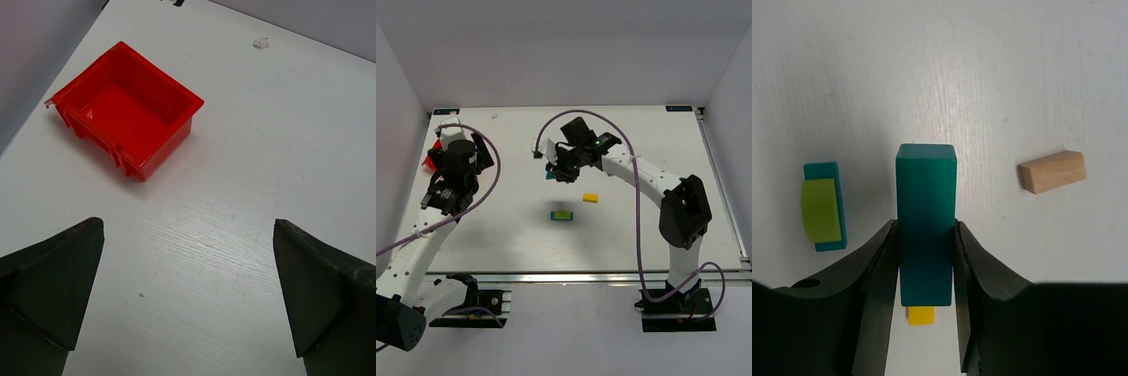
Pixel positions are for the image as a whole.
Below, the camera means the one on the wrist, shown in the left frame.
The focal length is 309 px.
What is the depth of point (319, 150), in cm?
45.9
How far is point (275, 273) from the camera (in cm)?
39.4
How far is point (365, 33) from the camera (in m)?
0.487
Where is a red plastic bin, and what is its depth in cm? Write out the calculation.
Position in the image: (129, 109)
Edges: (83, 71), (176, 147)
Span in pixels = √((176 − 83)² + (147 − 71)²) = 120 px
Physical span ≈ 16.5 cm
Depth = focal length × physical span / span in pixels = 309 × 16.5 / 120 = 42.5 cm
